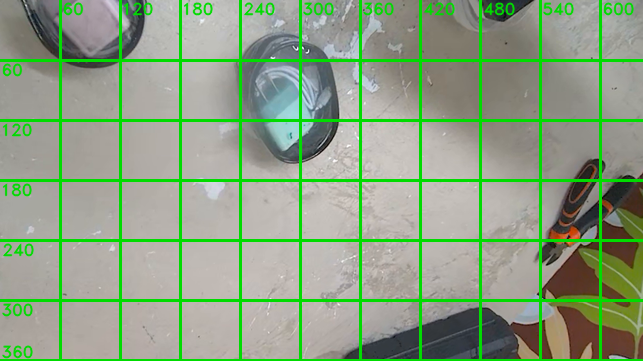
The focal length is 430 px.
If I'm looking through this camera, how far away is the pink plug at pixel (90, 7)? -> 291 mm
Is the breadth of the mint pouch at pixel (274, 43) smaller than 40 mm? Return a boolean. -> False
